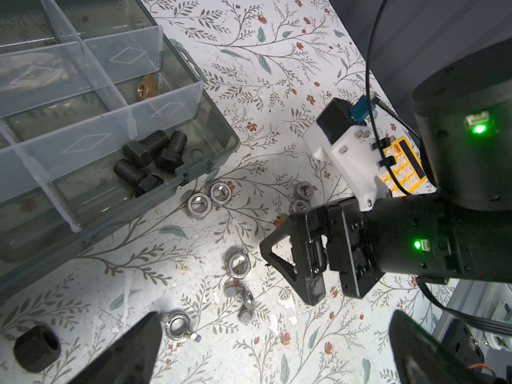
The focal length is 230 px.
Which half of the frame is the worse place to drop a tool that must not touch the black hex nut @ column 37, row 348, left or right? left
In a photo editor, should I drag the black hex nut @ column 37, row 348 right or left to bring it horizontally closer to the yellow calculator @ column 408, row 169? right
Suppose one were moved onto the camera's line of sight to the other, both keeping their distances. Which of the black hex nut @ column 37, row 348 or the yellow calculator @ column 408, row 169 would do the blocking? the black hex nut
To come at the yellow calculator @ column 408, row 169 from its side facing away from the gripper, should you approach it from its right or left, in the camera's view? right
